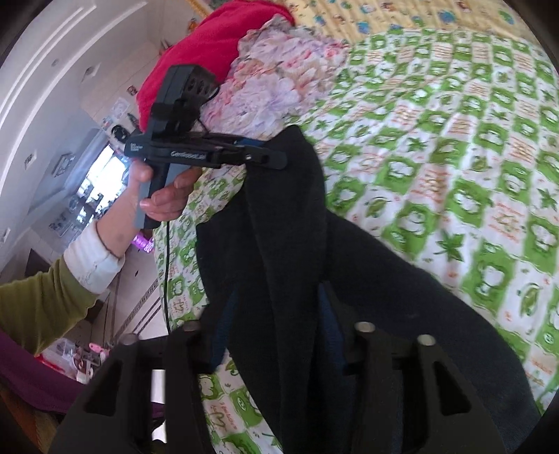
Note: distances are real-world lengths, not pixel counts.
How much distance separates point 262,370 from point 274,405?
0.031 metres

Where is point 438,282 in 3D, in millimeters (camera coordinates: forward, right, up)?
(111, 107, -34)

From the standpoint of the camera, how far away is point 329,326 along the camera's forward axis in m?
0.087

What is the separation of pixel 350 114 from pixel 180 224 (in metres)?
0.364

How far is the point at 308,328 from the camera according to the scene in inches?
4.79

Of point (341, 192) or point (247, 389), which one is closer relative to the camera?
point (247, 389)

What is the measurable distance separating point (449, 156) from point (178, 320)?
0.359 m

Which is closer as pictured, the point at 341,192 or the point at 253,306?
the point at 253,306

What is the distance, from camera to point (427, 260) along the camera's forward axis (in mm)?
127

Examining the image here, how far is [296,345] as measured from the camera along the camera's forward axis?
4.66 inches

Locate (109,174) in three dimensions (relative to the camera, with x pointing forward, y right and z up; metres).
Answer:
(3.291, -3.433, 1.146)

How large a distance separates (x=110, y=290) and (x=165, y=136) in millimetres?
4416

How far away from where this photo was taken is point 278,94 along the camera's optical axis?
1.261ft

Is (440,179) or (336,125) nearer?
(440,179)

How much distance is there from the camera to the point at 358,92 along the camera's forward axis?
0.949ft

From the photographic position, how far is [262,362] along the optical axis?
142 millimetres

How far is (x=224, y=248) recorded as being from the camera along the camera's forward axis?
0.785 ft

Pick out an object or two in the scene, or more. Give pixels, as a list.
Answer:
- red blanket [217, 45]
- pants [289, 244]
